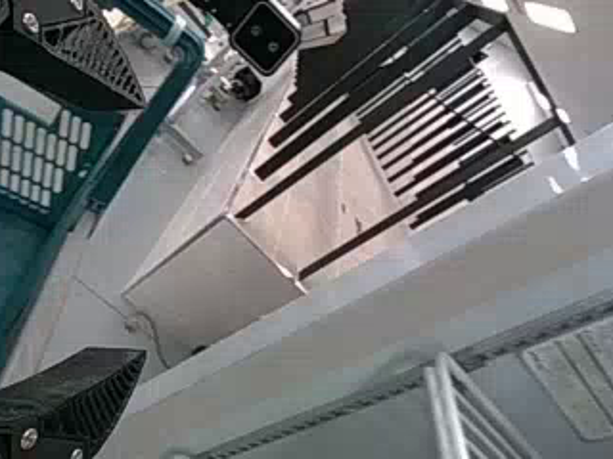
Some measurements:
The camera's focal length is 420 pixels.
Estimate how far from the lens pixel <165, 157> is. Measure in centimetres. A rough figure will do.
~214 cm.

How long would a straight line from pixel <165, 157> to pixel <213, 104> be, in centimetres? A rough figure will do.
~87 cm.

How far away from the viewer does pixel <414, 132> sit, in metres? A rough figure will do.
~4.04 m.

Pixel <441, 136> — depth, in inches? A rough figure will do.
~151 in.

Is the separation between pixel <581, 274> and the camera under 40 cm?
Yep.

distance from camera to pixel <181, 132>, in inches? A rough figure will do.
~91 in.

